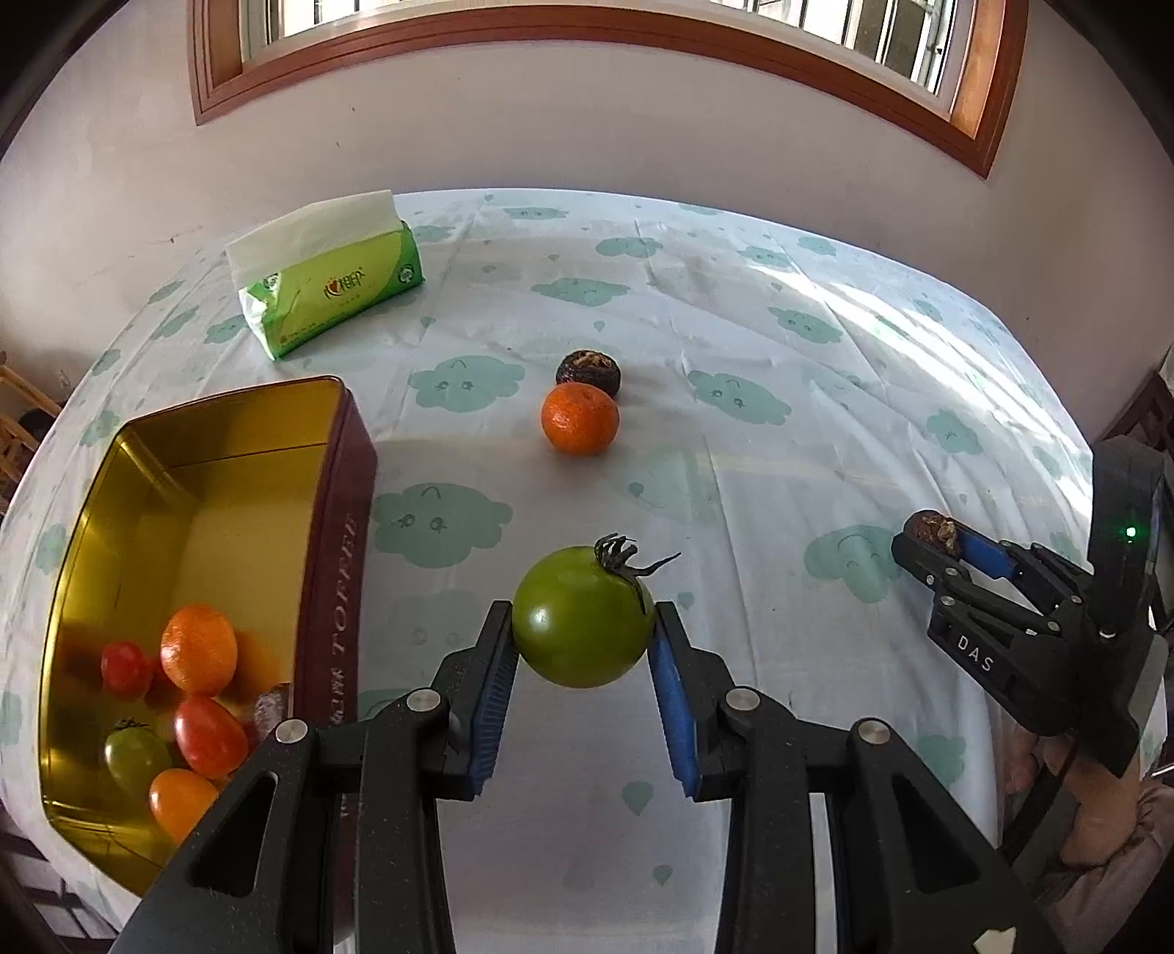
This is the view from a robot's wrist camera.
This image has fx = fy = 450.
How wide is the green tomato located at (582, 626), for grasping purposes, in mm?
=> 34 mm
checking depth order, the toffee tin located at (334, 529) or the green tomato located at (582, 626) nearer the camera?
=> The green tomato
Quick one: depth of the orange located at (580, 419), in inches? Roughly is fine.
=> 8 in
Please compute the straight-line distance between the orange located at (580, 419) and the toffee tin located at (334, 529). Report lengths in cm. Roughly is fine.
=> 12 cm
